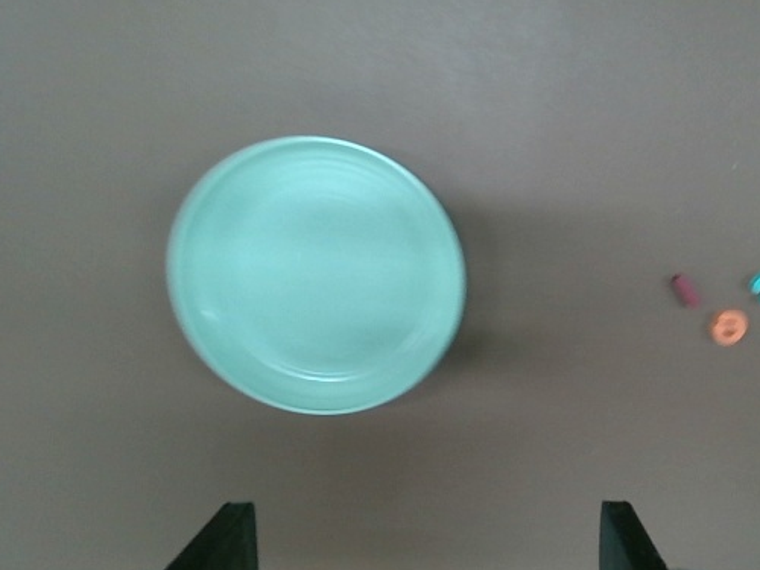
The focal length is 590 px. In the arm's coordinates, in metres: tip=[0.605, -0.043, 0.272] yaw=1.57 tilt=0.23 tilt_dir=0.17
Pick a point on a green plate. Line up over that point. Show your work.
Green plate: at (318, 269)
Going straight down, the gripper lands at: (436, 266)
Gap right in the picture ≈ -0.084 m
Gap up in the picture ≈ -0.002 m
Picture right, in the arm's axes = (cos(yaw), sin(yaw)) = (cos(1.57), sin(1.57)) = (0.001, 1.000)
Picture up, in the arm's axes = (-sin(yaw), cos(yaw)) = (-1.000, 0.001)
Move = gap right × picture right + gap up × picture up = -0.084 × (0.001, 1.000) + (-0.002) × (-1.000, 0.001) = (0.002, -0.084) m
New position = tip + move = (0.605, -0.043) + (0.002, -0.084) = (0.607, -0.127) m
Distance to move = √(0.002² + (-0.084)²) = 0.084 m
Lined up to begin with (within 0.02 m)? 0.084 ≥ 0.02, so no
